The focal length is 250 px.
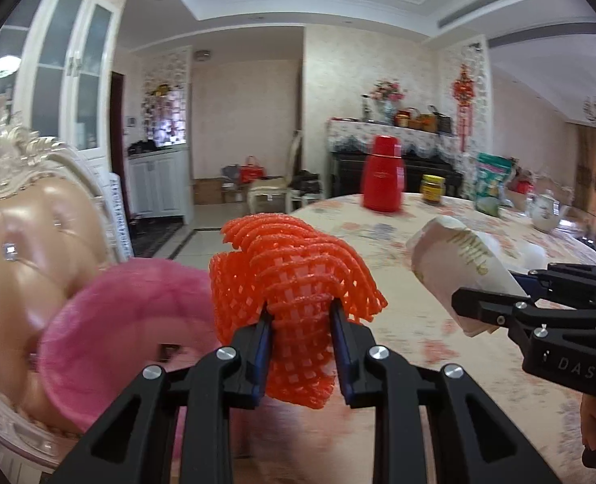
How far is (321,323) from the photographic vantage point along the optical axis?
4.14 inches

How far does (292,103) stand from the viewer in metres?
3.592

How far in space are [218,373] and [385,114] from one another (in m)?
2.952

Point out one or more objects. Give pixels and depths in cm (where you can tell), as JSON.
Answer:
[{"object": "pink bin", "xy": [114, 335], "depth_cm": 27.3}, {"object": "padded chair", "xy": [30, 238]}, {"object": "orange foam net", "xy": [296, 271]}, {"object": "red flask", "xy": [383, 174], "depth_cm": 70.1}]

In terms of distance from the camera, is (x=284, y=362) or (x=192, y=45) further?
(x=192, y=45)

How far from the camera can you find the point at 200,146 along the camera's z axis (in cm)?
379.7

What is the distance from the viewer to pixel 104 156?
1281 millimetres

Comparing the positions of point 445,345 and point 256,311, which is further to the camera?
point 445,345

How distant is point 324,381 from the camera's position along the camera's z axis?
110 millimetres

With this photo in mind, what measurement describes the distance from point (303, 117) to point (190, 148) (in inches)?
89.83

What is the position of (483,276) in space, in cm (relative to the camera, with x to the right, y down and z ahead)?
(11.4, 2.1, 12.2)

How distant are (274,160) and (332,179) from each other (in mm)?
1759

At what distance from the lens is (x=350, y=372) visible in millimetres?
71

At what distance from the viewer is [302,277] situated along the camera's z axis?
0.349 ft

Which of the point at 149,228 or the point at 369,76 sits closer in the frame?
the point at 369,76

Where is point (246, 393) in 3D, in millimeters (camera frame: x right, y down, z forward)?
(-16, 45, 63)

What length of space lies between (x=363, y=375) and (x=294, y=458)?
0.428 feet

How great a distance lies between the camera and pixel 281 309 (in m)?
0.101
